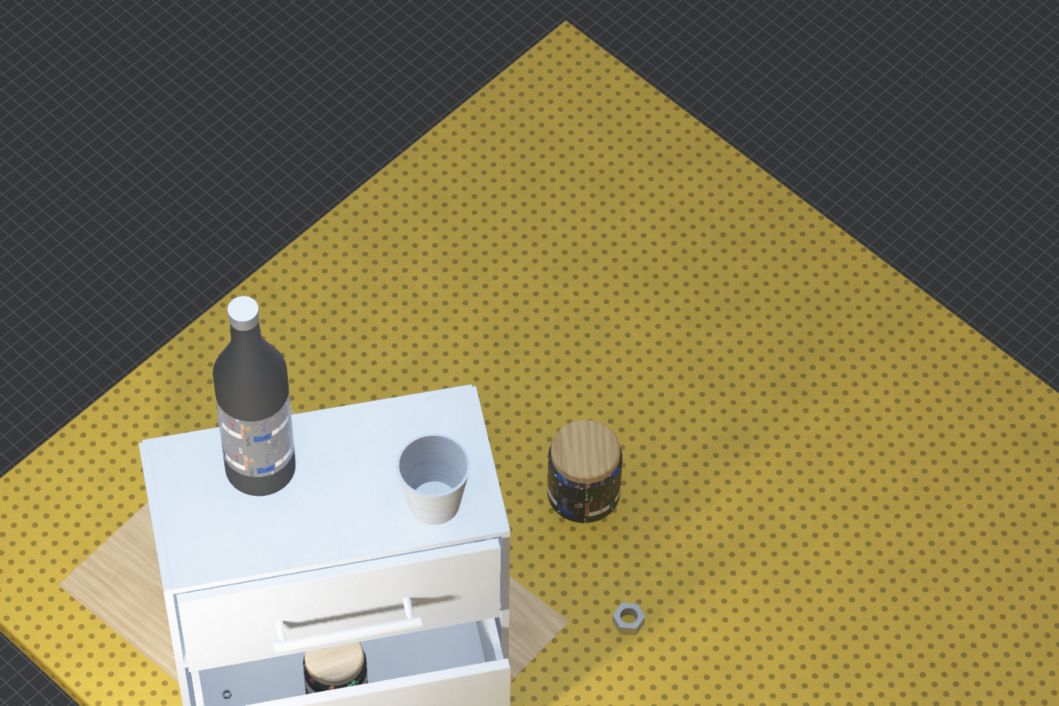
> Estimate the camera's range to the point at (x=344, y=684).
About 12.0 feet from the camera.
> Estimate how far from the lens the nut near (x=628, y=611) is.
Approximately 12.6 feet.
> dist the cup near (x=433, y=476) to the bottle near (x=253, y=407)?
approx 0.8 feet
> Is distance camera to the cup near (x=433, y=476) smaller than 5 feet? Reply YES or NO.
NO
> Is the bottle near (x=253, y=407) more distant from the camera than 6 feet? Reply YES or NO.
YES
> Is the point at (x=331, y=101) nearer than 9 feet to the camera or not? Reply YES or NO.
NO
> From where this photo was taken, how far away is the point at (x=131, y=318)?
I'd say 16.6 feet.
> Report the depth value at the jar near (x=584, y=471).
Around 12.6 feet.
